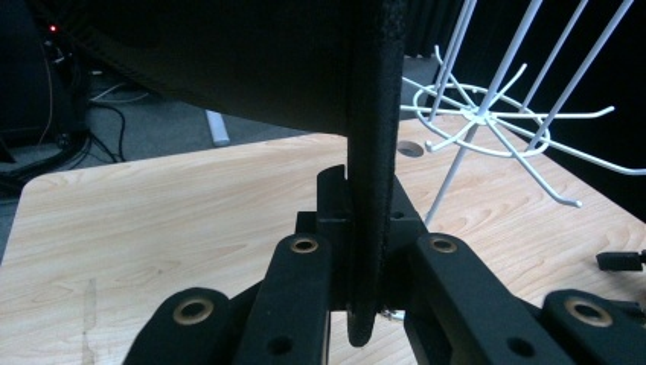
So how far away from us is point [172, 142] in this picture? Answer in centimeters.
150.6cm.

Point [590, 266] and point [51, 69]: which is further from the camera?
Point [51, 69].

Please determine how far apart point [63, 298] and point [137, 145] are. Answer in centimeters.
131.0cm.

